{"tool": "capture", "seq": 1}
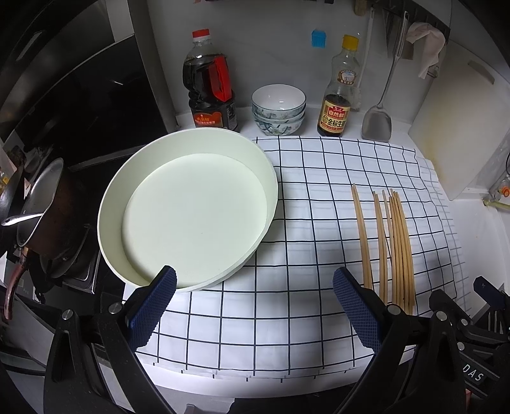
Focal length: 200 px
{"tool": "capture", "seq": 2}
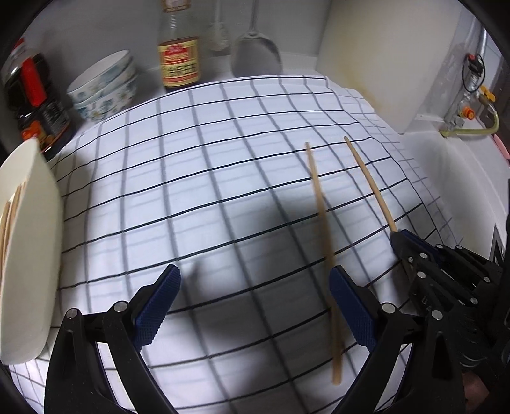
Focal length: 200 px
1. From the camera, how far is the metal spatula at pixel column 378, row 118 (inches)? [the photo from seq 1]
roughly 14.5 inches
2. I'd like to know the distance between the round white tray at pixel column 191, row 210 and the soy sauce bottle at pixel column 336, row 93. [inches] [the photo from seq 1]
roughly 14.9 inches
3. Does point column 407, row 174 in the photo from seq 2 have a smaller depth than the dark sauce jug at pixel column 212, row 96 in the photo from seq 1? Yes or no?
yes
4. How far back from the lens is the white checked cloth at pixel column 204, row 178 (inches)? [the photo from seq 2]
roughly 7.1 inches
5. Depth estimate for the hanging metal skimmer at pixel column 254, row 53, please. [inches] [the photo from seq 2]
roughly 9.5 inches
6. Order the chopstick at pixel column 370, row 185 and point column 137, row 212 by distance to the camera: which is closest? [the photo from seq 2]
point column 137, row 212
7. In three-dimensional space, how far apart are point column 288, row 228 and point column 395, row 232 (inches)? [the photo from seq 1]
roughly 8.3 inches
